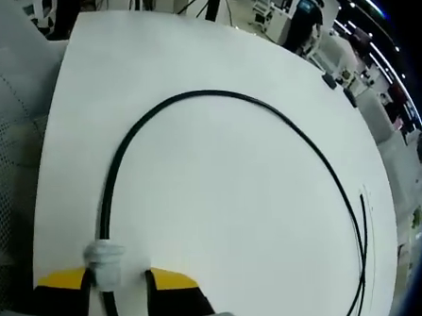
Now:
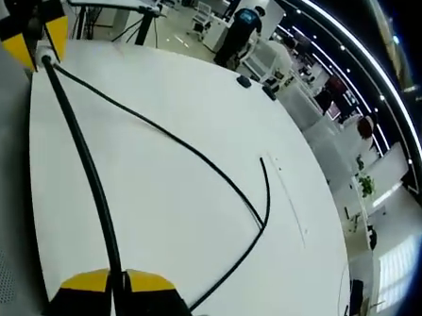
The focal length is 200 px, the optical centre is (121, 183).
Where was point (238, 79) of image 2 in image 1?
[323, 77]
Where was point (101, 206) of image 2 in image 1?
moved
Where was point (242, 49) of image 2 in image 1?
[306, 43]
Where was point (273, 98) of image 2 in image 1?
[354, 105]
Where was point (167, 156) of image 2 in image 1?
[274, 198]
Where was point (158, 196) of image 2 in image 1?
[252, 281]
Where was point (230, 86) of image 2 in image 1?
[319, 85]
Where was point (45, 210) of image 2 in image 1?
hidden
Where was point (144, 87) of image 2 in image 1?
[231, 72]
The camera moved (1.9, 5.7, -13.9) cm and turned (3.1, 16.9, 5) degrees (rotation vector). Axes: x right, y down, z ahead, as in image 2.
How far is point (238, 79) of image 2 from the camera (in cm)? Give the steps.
Same point in image 1: (323, 77)
Lens distortion: too large to triangulate
Depth by eye: about 63.8 cm
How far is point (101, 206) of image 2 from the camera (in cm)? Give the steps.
Same point in image 1: it moved, so can't triangulate
Depth by eye: about 11.5 cm
